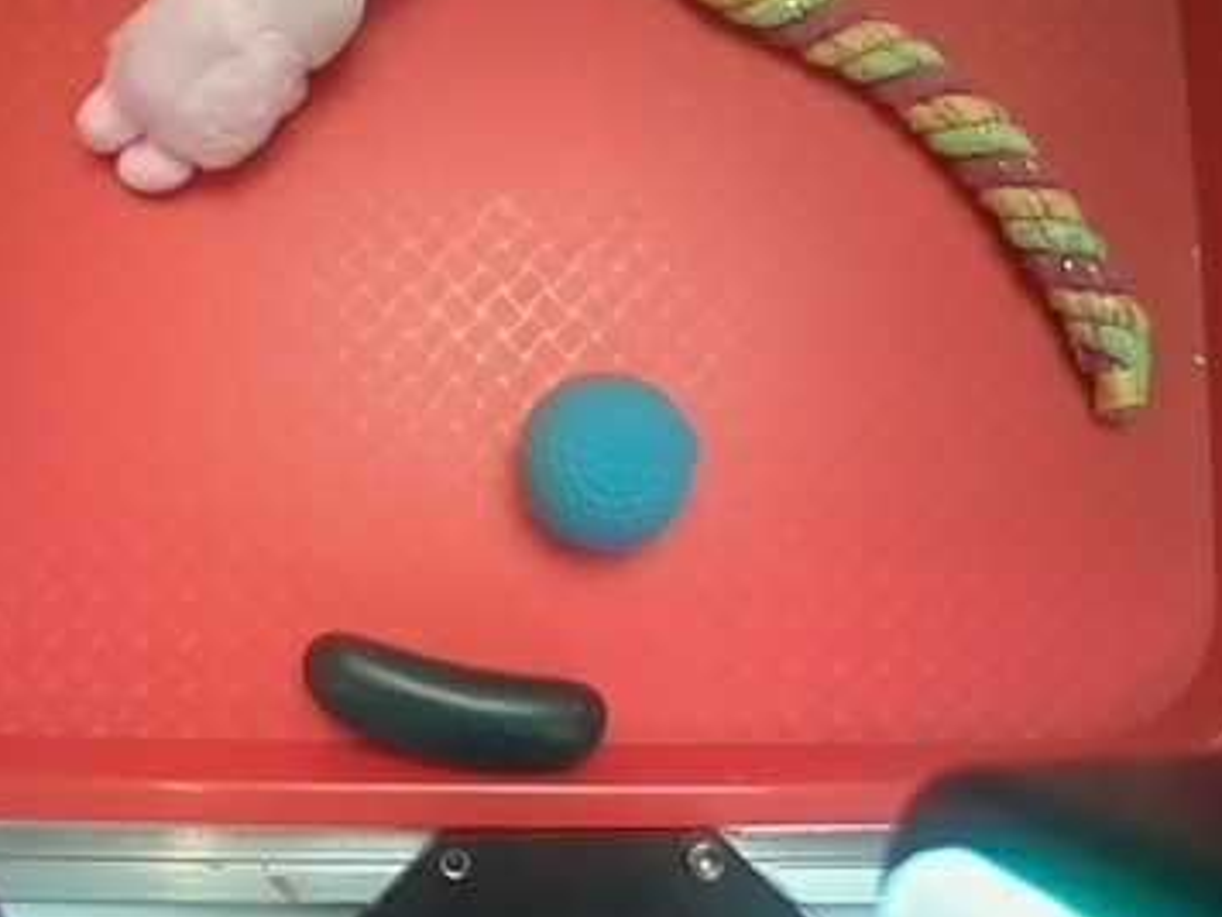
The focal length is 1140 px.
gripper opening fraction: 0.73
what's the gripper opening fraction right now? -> The gripper opening fraction is 0.73.
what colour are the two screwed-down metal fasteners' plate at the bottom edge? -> The plate is black.
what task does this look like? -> Probably picking objects from a tray
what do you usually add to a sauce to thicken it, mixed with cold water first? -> Cornstarch
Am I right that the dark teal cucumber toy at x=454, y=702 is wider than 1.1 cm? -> Yes
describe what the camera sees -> A textured tray holds a round dimpled ball, a dark curved cucumber-like object, a pale lumpy soft-looking item and a striped twisted piece, with part of a dark object at the lower right.
